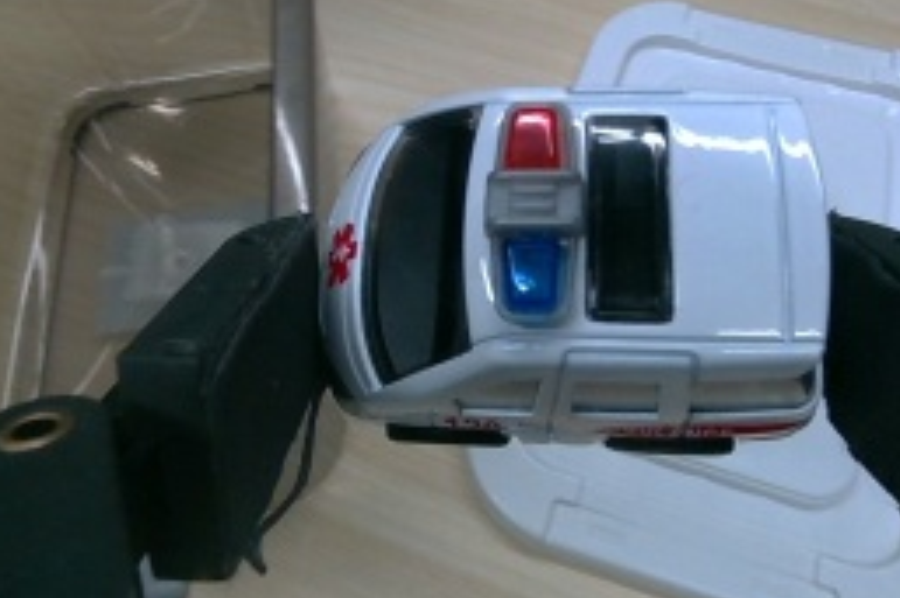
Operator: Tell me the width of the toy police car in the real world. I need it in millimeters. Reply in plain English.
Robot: For the toy police car, the width is 56 mm.
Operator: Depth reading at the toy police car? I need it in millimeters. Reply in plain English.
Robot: The scene depth at the toy police car is 79 mm.
